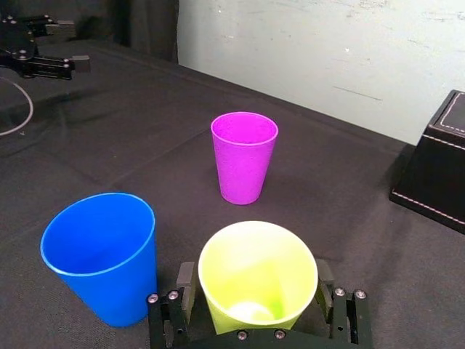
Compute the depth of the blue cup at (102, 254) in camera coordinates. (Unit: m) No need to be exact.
0.22m

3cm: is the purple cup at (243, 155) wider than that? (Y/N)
Y

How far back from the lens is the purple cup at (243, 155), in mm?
256mm

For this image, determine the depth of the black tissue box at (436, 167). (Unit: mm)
272mm

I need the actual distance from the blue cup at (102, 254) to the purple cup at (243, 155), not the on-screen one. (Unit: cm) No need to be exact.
14cm

